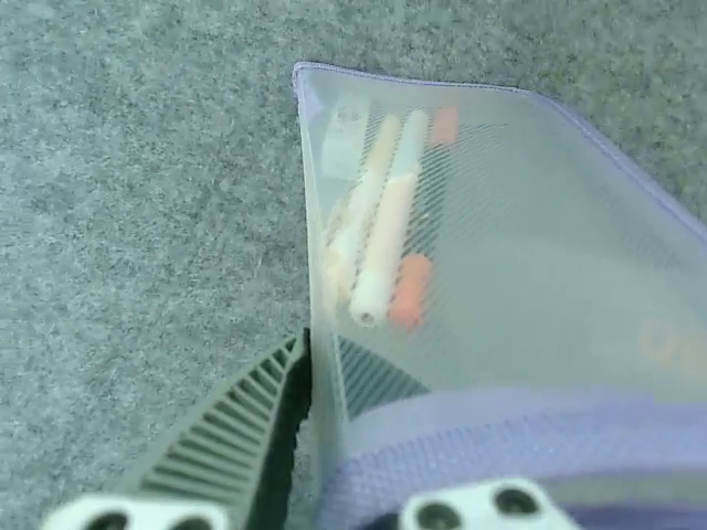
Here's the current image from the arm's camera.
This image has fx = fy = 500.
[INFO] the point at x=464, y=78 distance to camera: 0.25 meters.
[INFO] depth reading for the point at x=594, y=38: 0.26 meters.
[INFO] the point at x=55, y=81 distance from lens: 0.22 meters.
